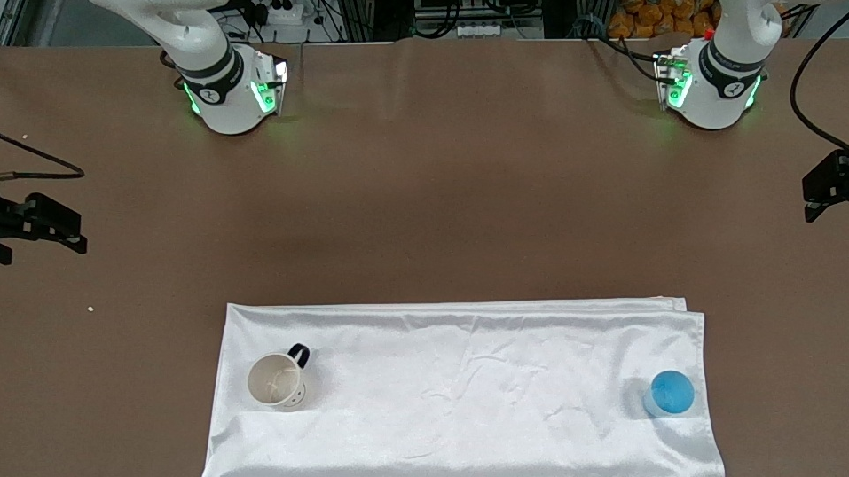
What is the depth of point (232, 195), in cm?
122.5
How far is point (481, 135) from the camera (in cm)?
124.2
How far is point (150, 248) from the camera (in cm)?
119.0
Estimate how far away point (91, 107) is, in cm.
131.1
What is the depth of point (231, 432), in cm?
104.3
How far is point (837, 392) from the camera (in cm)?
105.4
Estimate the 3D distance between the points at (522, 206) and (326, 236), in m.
0.404
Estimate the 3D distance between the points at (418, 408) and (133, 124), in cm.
91.4
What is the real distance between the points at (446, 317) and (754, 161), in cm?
73.1
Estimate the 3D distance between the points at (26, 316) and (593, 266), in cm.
111.1
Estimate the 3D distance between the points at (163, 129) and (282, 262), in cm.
43.9
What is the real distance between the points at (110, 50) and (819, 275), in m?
1.624
